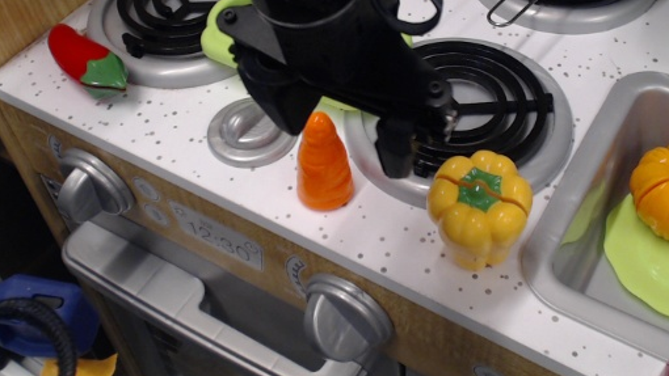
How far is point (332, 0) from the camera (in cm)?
25.8
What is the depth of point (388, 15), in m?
0.308
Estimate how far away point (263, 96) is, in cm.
33.2
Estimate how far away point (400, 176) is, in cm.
33.7
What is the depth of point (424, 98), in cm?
28.8
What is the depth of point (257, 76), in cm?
32.1
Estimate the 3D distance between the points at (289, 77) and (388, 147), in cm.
5.2
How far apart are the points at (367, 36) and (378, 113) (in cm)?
3.5
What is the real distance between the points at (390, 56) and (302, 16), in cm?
5.2
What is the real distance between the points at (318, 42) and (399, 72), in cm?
3.6
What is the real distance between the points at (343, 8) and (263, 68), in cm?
7.9
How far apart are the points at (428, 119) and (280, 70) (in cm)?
6.7
